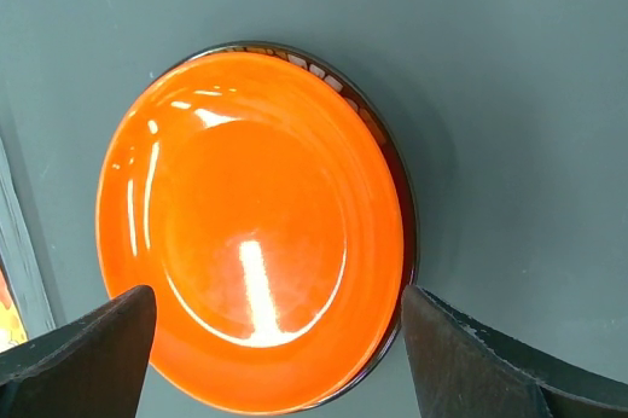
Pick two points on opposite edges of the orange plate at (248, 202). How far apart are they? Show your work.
Physical size: about 14.5 cm
Opposite edges: (158, 79), (344, 385)
Size in pixels = sqrt((344 - 158)^2 + (385 - 79)^2) = 358 px
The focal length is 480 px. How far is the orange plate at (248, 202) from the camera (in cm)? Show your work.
Distance = focal length * physical size / size in pixels = 480 * 14.5 / 358 = 19.4 cm
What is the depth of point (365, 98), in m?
0.187
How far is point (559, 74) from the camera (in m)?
0.158
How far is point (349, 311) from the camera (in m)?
0.178
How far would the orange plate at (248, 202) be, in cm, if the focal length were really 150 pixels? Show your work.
Distance = focal length * physical size / size in pixels = 150 * 14.5 / 358 = 6.1 cm
